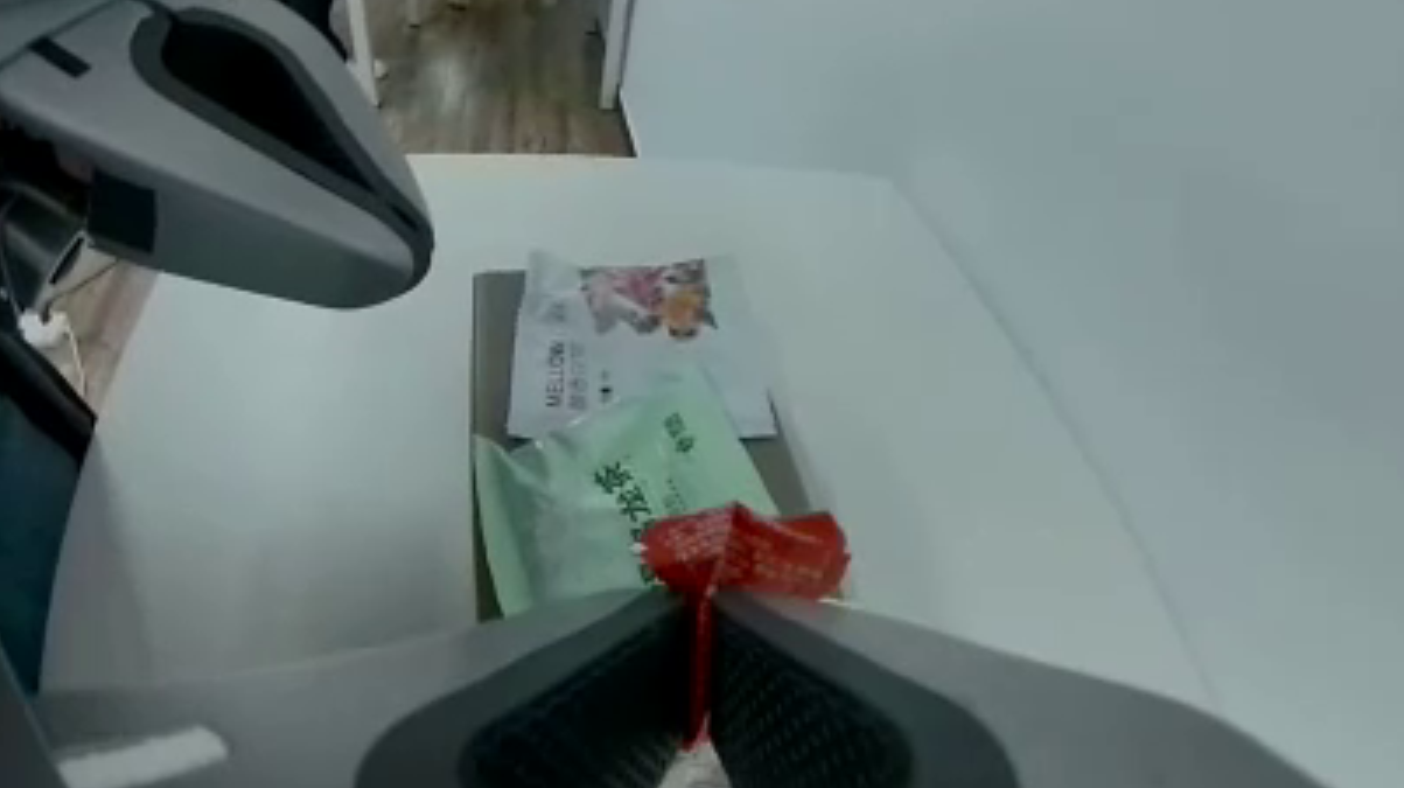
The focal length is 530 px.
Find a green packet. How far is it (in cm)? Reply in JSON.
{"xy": [600, 488], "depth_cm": 16.2}
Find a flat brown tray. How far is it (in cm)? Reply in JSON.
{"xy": [484, 358], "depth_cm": 19.1}
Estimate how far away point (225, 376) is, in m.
0.222
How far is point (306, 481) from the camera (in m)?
0.205
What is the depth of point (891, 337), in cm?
36.0
